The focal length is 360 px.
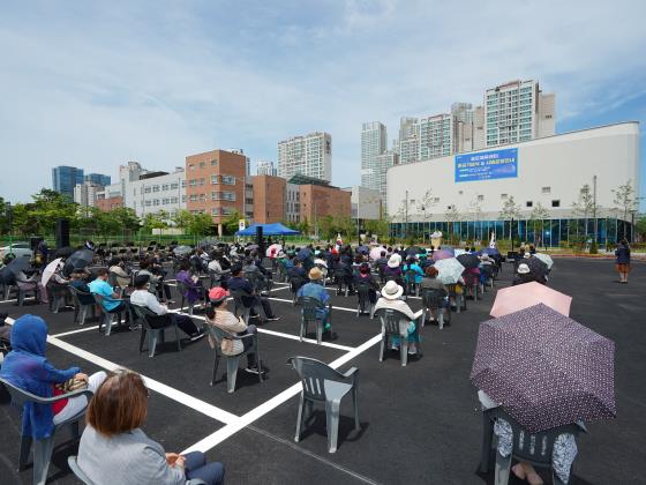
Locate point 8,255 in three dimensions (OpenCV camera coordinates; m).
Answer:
(-11.47, 0.49, 12.55)

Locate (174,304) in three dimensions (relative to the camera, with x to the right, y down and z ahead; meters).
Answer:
(-4.69, 1.95, 11.10)

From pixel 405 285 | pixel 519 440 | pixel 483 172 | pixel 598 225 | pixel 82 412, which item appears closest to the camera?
pixel 519 440

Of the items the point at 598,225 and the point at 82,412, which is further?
the point at 598,225

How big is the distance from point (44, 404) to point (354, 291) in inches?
409

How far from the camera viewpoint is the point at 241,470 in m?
3.39

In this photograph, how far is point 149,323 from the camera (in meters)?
6.39

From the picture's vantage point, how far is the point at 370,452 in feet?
12.2

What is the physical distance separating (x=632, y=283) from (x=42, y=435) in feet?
65.1

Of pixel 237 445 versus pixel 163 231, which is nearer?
pixel 237 445

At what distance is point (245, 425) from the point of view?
417 centimetres

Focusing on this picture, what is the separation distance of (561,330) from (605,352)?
0.27 metres

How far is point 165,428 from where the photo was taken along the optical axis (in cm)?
408

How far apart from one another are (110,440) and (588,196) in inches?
2224

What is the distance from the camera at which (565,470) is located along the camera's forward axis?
2543 mm

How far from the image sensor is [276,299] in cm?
1188

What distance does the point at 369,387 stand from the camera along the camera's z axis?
524cm

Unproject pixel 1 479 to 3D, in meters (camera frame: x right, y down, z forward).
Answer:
(-2.99, 2.21, 3.20)

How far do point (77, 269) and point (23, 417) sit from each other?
295 inches

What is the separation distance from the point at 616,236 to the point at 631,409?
56001 millimetres

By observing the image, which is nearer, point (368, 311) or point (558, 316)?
point (558, 316)

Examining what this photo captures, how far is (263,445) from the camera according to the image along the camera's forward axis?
3801 mm

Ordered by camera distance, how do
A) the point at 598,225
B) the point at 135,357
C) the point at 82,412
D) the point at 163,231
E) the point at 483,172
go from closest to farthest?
the point at 82,412, the point at 135,357, the point at 598,225, the point at 483,172, the point at 163,231
